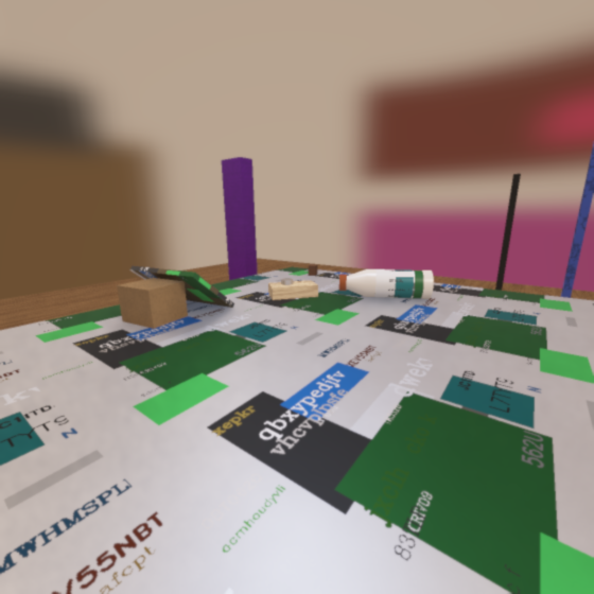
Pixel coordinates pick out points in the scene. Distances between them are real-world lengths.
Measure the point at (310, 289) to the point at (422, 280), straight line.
~194 millimeters

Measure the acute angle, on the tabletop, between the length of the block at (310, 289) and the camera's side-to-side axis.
~14°

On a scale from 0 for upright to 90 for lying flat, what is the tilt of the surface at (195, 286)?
~51°

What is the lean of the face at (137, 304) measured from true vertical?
~0°

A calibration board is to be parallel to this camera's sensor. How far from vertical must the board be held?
~15°

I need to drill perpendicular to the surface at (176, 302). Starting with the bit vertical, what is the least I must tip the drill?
~90°

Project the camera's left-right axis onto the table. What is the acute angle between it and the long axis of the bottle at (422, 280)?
~10°

